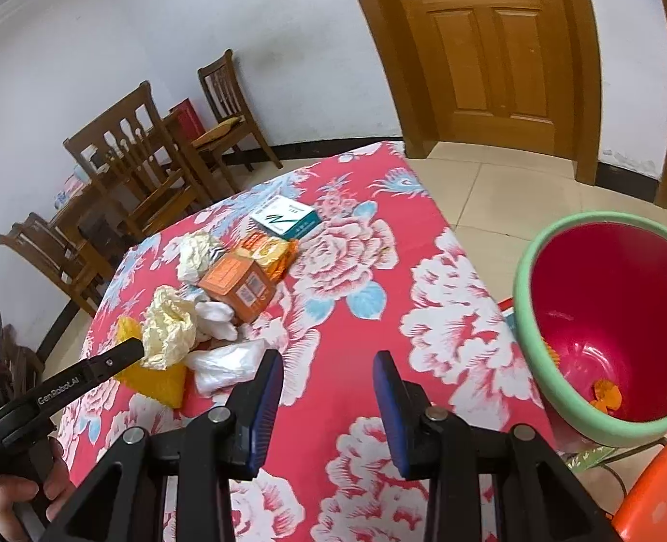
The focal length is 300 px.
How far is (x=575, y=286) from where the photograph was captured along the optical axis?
0.295 meters

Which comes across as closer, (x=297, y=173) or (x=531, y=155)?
(x=297, y=173)

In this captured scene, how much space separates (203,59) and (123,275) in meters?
1.938

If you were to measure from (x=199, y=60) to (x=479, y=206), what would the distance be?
204.8 cm

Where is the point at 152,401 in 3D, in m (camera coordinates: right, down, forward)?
(-0.183, 0.130, 0.239)

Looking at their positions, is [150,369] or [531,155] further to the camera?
[531,155]

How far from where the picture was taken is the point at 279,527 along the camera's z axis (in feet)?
0.443

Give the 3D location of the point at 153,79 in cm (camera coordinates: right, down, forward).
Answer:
(-162.0, -176.5, 191.3)

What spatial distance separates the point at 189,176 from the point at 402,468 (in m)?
1.368

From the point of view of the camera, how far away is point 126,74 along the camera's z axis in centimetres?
168.9

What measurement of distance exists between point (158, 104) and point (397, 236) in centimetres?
290.8

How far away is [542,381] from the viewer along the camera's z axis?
16.9cm

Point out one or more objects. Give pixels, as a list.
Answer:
- red bin (622,320)

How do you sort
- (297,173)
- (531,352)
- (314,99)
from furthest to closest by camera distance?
(314,99) → (297,173) → (531,352)

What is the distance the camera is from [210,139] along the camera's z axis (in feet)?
5.278

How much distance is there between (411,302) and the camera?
22.5 cm

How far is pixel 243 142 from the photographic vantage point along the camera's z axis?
6.712 feet

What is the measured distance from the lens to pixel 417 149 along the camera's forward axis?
1.410m
